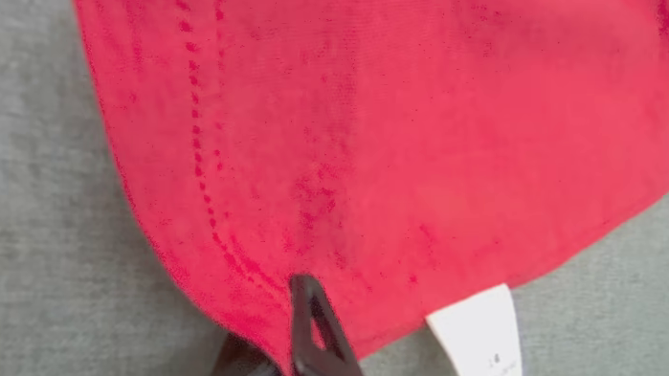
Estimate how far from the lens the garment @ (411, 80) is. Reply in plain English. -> That's 12.6cm.
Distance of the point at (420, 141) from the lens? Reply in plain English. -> 12.5cm or so.
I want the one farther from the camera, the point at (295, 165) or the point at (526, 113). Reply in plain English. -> The point at (526, 113) lies farther out.
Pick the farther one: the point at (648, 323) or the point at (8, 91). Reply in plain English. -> My answer is the point at (648, 323).
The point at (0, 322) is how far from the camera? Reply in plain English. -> Close to 7.4cm.
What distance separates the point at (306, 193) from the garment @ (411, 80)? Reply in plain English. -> Just about 4.4cm.
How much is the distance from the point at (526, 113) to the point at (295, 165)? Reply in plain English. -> roughly 8.4cm
